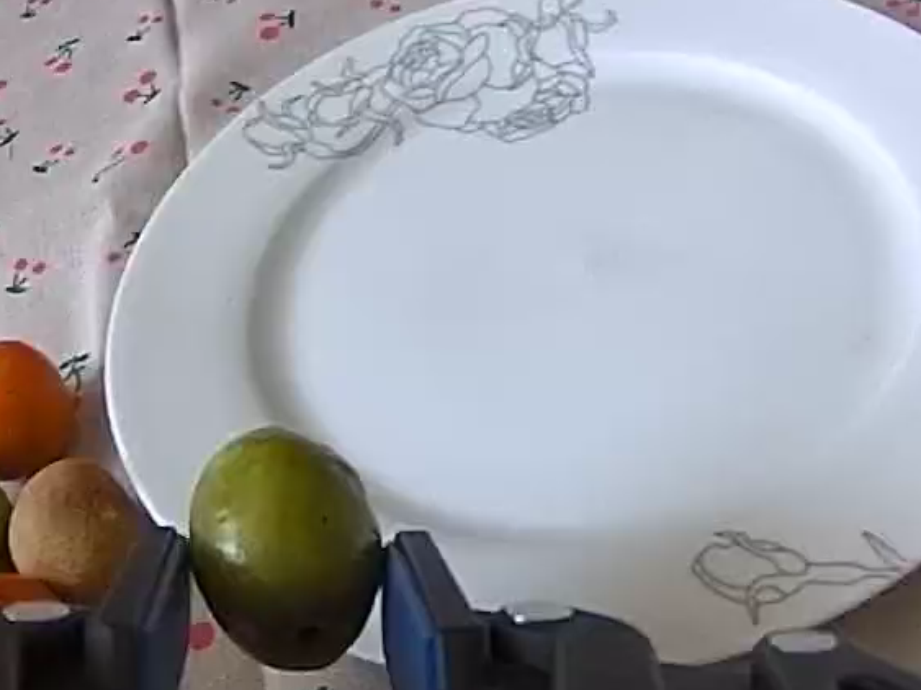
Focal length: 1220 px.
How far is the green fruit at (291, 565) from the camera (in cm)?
14.7
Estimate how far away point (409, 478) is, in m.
0.227
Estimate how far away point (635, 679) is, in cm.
8.5
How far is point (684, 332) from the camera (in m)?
0.232
